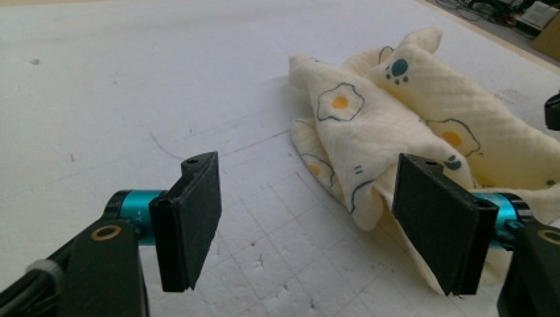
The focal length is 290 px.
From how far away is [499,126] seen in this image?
6.02 inches

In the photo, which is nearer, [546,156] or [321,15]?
[546,156]

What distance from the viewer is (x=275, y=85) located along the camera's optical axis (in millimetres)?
236

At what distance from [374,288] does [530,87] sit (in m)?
0.336

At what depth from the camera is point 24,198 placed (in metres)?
0.137

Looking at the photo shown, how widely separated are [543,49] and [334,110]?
10.475 ft

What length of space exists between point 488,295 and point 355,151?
97 millimetres

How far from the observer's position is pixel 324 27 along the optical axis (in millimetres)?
330

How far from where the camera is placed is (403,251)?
0.155m

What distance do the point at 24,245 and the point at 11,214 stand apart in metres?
0.019

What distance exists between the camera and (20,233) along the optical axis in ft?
0.415

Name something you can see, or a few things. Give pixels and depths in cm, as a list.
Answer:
- cloth [396,112]: 16.6 cm

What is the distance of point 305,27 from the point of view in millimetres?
322

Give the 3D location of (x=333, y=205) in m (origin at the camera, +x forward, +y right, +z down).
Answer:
(0.167, 0.031, 0.027)

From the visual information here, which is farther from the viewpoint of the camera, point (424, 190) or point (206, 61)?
point (206, 61)

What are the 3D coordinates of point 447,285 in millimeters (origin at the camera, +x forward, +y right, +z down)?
(72, 42, 32)

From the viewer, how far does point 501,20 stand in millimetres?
2763

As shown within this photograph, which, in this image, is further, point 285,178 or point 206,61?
point 206,61
